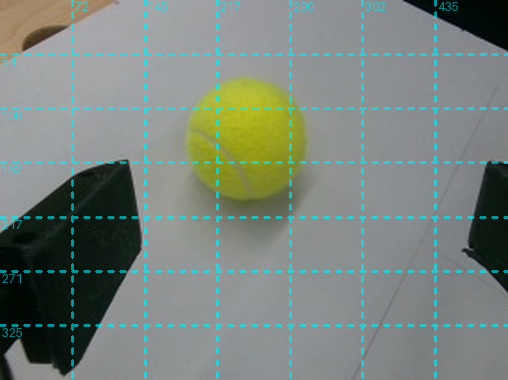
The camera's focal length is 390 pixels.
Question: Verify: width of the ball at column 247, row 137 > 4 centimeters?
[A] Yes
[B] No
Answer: [A]

